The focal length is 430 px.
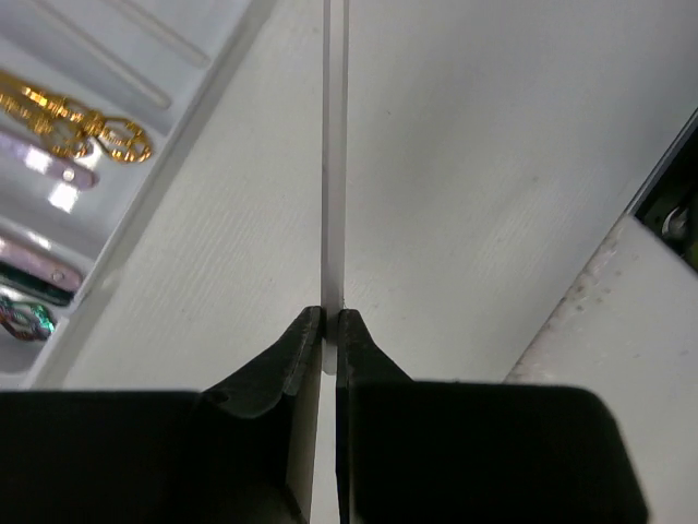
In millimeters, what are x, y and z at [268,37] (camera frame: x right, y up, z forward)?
(-46, 139, 254)

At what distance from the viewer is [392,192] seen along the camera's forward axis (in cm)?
30.2

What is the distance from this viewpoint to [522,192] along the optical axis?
0.328m

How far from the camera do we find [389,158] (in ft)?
0.967

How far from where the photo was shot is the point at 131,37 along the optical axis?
0.772 feet

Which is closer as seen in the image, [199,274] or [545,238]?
[199,274]

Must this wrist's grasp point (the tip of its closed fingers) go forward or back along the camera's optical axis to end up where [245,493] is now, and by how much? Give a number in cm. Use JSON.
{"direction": "back", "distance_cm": 8.6}

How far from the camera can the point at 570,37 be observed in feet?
0.992

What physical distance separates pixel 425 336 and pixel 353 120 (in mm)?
175

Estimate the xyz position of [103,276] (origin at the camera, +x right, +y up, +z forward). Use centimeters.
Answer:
(-15.3, -0.5, 26.8)

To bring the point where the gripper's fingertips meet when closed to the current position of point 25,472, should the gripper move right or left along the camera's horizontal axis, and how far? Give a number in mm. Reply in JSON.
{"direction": "left", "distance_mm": 18}

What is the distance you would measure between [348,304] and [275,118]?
13.9 cm

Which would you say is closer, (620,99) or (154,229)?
(154,229)

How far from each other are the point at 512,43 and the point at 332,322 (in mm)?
262

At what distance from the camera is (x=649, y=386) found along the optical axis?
424mm

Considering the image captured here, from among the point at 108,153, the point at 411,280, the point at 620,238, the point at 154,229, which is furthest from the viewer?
the point at 620,238

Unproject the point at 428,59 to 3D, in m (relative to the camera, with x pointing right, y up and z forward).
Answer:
(0.056, 0.139, 0.282)

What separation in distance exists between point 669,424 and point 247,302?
46.0cm

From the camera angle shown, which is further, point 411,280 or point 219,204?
point 411,280

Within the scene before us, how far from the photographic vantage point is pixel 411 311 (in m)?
0.333

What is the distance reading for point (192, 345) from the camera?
296 millimetres

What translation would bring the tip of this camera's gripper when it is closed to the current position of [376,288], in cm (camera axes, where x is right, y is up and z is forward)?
(3.0, 0.2, 17.1)

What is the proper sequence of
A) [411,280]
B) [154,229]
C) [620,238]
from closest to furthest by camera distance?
[154,229] < [411,280] < [620,238]

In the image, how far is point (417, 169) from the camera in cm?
30.2

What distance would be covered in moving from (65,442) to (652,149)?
1.420 feet

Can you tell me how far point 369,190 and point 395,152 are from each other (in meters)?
0.032

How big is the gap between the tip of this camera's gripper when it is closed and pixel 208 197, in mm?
159
